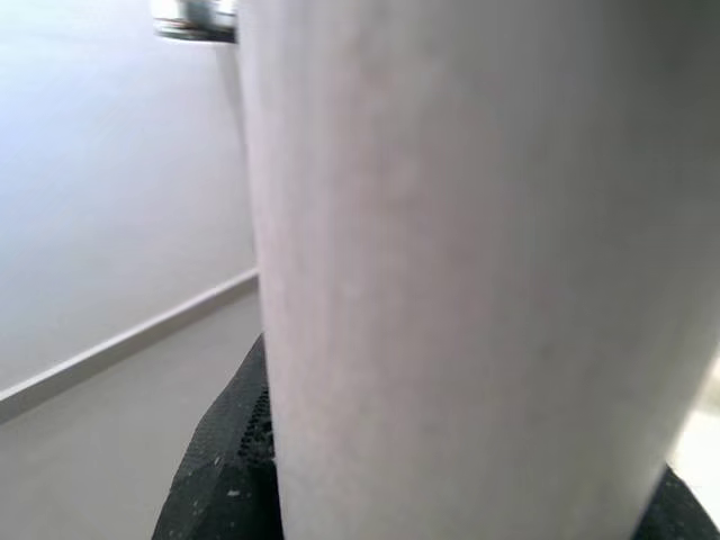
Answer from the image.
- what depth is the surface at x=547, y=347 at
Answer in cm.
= 5.8
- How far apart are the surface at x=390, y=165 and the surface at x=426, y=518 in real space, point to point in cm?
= 4.9
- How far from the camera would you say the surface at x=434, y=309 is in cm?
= 5.9
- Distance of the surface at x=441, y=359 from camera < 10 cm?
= Yes.
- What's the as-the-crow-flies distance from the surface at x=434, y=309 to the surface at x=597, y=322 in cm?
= 2.1
